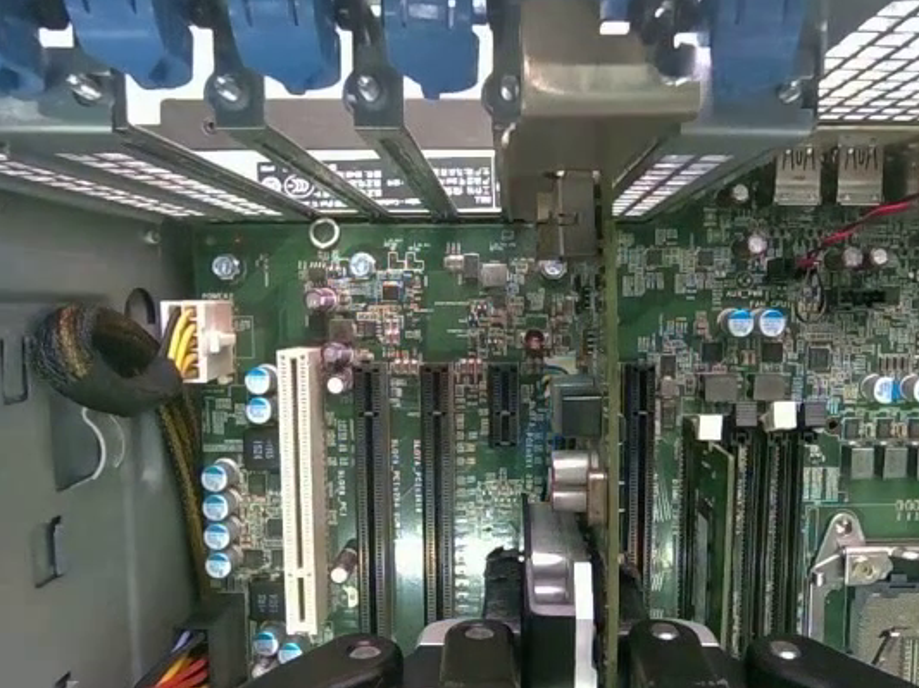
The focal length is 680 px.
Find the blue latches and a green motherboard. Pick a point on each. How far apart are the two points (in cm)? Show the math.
Blue latches: at (288, 19), depth ~ 8.3 cm
Green motherboard: at (435, 316), depth ~ 20.8 cm
Offset across the image ~ 2.8 cm
Depth offset = 20.8 - 8.3 = 12.5 cm
Total distance = sqrt(offset across the image**2 + depth offset**2) = sqrt(2.8**2 + 12.5**2) = 12.8 cm
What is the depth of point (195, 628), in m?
0.193
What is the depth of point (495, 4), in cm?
8.7
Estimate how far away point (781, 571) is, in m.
0.212
